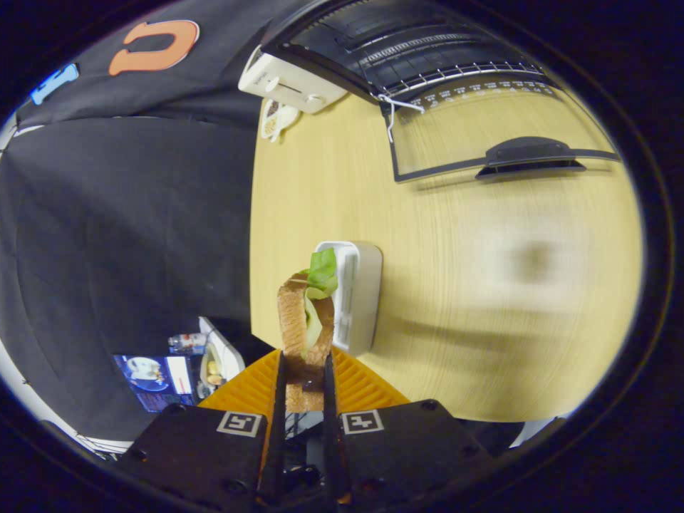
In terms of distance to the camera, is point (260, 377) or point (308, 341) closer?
point (260, 377)

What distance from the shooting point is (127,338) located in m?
0.582

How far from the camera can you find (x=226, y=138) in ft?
2.250

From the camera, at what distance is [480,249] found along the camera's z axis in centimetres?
18.1

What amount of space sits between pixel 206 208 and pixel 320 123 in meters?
0.612

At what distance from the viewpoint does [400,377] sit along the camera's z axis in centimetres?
20.9

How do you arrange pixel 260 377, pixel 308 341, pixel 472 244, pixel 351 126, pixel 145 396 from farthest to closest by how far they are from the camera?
1. pixel 145 396
2. pixel 351 126
3. pixel 472 244
4. pixel 308 341
5. pixel 260 377

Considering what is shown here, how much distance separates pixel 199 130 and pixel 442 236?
879mm

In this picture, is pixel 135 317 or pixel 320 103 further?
pixel 135 317

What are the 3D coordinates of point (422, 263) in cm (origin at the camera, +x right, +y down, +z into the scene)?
(7.9, 0.7, 21.9)

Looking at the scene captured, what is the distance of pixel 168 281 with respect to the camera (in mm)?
696

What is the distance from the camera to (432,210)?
21.7 centimetres

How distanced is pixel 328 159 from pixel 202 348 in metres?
0.764

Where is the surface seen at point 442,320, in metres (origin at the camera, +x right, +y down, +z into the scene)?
(0.095, 0.066, 0.195)

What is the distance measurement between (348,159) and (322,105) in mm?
138

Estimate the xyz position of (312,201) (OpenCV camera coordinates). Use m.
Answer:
(-0.043, -0.095, 0.344)

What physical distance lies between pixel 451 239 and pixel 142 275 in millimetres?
935

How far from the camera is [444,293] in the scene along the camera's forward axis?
0.200 m

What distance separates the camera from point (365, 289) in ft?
0.741

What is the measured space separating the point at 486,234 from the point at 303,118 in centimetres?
39.0

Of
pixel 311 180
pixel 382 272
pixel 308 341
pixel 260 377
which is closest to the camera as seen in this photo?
pixel 260 377

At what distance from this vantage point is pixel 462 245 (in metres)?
0.193

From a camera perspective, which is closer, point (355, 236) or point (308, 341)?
point (308, 341)
